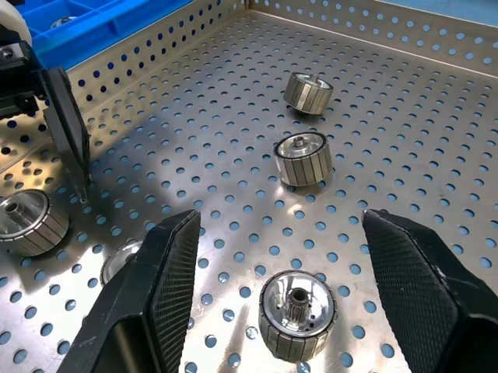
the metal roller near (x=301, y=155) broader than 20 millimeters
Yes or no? Yes
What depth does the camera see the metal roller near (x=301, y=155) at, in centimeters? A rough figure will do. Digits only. 20
